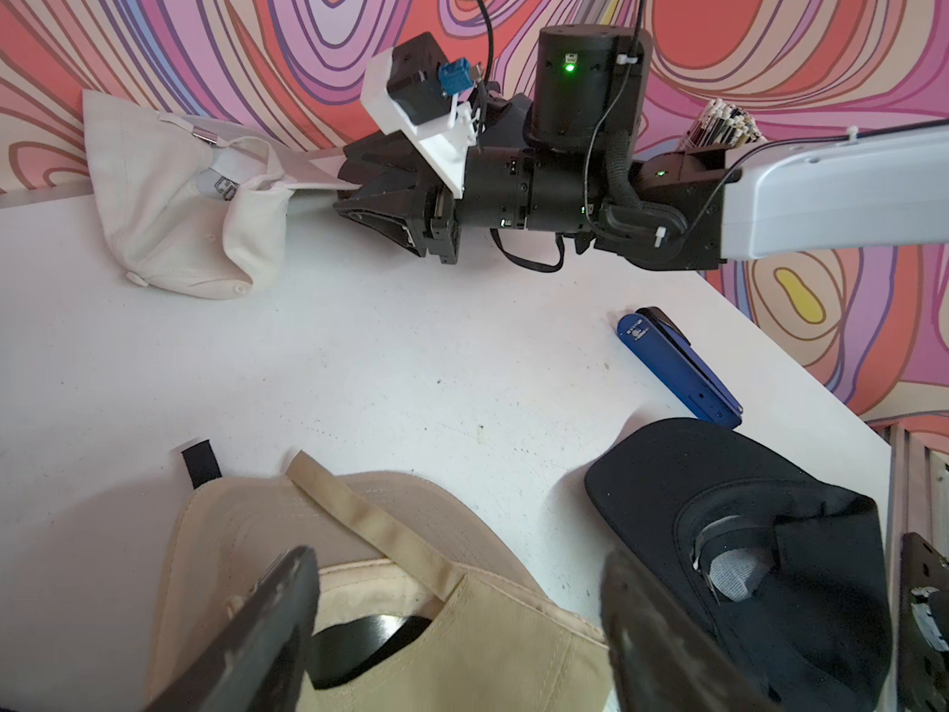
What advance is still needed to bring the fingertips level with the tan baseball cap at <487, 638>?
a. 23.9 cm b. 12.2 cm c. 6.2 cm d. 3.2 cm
c.
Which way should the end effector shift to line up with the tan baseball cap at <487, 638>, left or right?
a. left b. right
b.
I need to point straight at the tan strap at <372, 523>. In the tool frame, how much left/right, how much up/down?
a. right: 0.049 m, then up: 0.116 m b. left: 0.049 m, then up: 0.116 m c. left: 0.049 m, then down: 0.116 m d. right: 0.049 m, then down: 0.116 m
c.
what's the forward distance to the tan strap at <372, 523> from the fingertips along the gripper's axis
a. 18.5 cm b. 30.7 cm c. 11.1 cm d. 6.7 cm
c.
